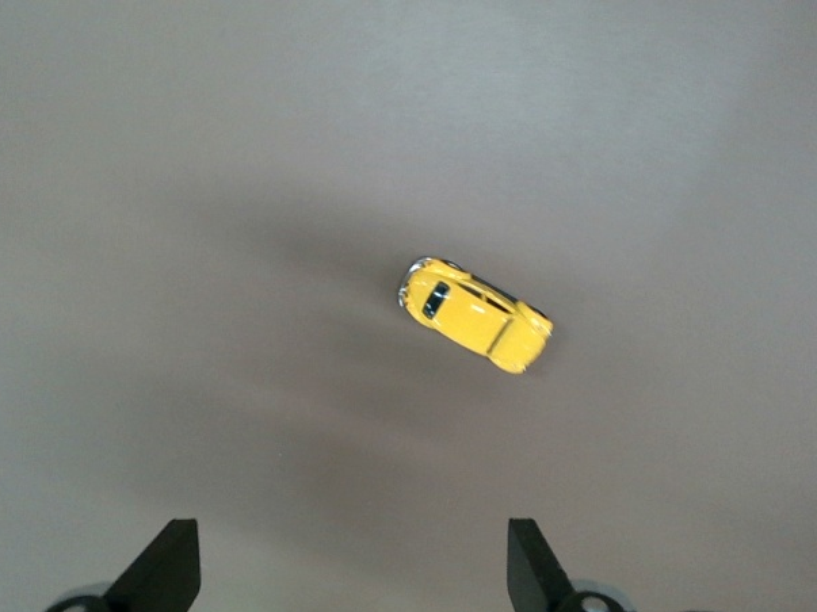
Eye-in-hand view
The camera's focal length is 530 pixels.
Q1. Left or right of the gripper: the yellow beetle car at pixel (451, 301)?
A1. right

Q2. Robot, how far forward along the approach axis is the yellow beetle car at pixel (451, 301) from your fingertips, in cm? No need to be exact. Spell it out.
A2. nineteen centimetres

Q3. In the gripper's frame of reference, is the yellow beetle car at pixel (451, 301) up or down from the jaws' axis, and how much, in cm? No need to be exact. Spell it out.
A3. up: seven centimetres

